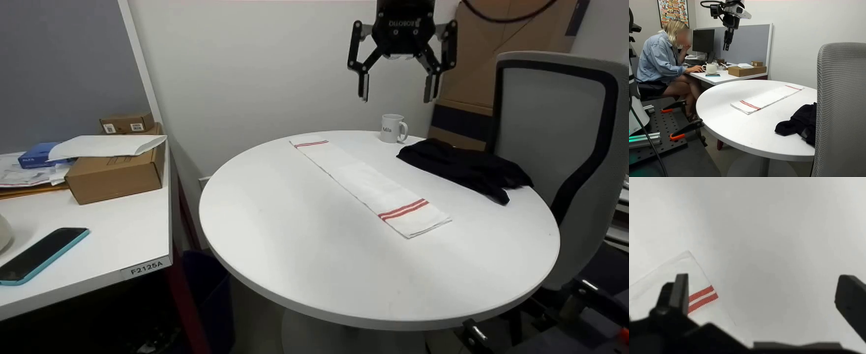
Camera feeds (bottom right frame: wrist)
| pixel [702, 319] range from camera | 0.447 m |
| pixel [855, 233] range from camera | 0.452 m |
| pixel [757, 198] range from camera | 0.422 m |
| pixel [724, 189] range from camera | 0.413 m |
